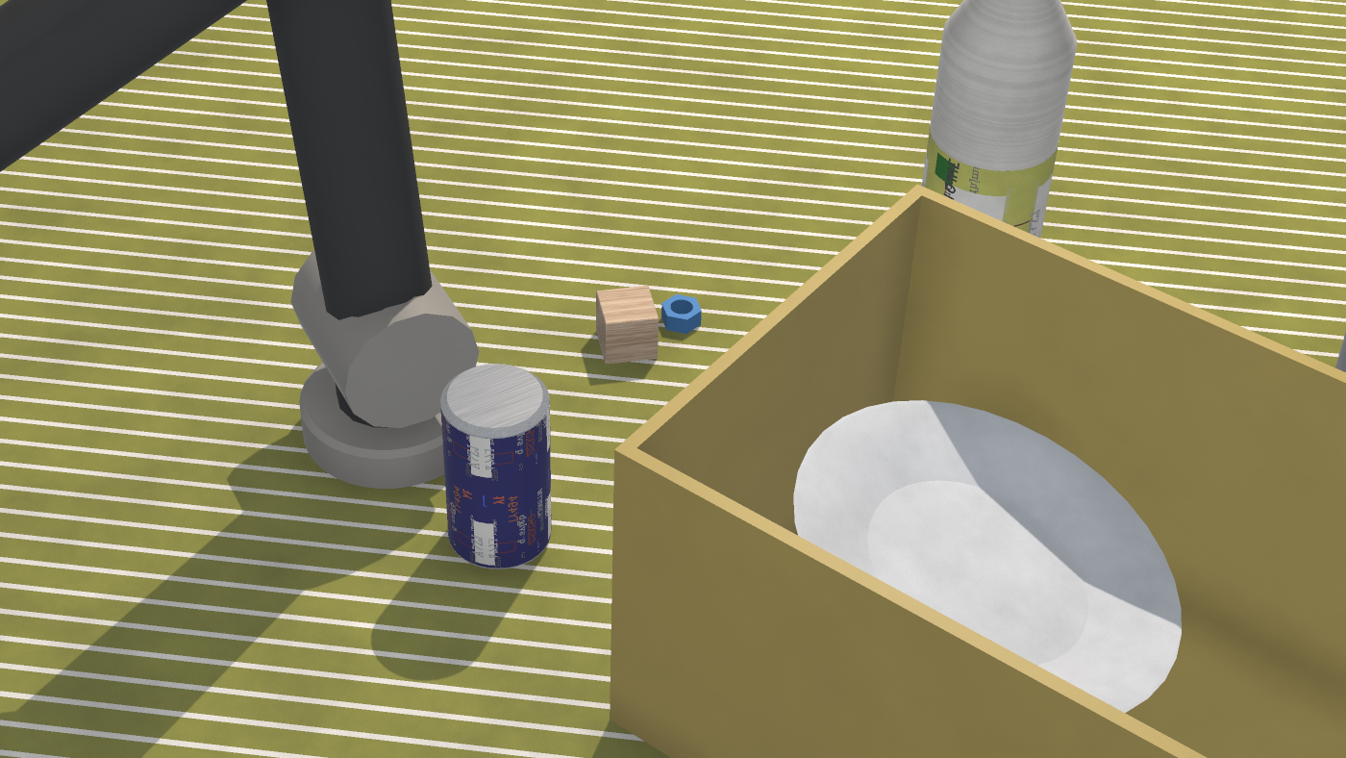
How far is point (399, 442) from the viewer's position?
4.365 ft

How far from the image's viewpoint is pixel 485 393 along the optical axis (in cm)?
123.8

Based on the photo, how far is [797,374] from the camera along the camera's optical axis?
3.933 feet

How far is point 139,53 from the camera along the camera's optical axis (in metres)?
1.084

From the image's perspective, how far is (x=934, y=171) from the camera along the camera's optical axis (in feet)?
4.605

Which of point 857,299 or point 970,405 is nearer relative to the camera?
point 857,299

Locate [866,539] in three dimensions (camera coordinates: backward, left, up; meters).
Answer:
(-1.160, -0.110, -0.091)

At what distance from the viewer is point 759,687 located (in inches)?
43.20

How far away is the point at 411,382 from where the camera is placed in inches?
51.19

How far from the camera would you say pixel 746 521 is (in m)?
1.027

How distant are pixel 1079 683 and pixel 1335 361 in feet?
1.549

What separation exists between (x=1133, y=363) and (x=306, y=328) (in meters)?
0.523

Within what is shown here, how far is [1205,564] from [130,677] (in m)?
0.655

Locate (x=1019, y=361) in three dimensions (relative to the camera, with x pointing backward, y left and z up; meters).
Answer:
(-1.262, -0.214, 0.011)

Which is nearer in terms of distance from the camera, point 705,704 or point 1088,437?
point 705,704

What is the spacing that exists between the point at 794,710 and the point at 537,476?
251mm

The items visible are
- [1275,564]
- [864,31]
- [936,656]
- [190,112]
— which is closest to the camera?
[936,656]

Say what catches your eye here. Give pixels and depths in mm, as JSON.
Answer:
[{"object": "plate", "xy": [997, 540], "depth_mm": 1193}, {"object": "block", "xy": [627, 324], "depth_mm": 1426}]
